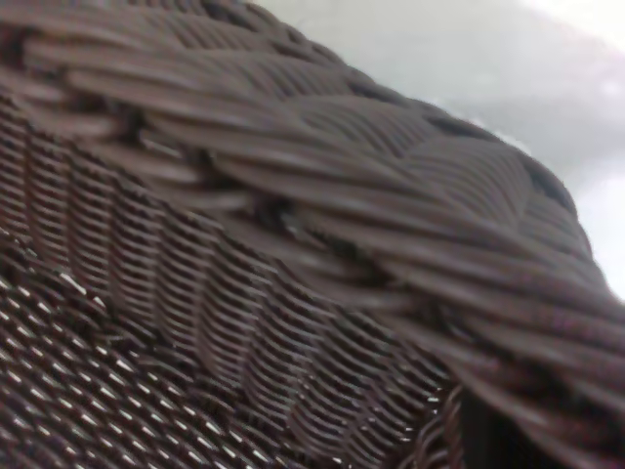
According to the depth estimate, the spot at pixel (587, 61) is 15.8 cm from the camera.
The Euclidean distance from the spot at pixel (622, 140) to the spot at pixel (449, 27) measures 5.6 cm.
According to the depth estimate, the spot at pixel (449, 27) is 17.1 cm from the camera.
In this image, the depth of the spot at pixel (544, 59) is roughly 16.2 cm.
